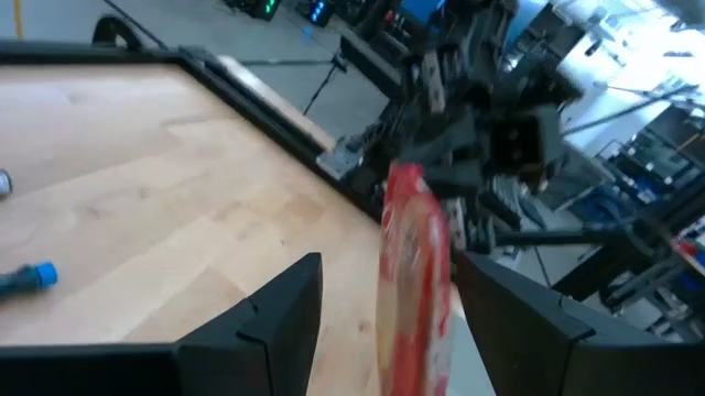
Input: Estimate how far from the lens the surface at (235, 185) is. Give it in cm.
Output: 44.4 centimetres
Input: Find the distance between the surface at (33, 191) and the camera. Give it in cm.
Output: 28.6 centimetres
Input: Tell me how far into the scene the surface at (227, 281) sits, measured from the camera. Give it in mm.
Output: 333 millimetres
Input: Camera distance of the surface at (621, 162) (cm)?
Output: 423.5 centimetres
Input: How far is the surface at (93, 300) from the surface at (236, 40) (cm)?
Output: 387.4 centimetres
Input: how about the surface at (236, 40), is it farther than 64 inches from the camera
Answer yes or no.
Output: Yes
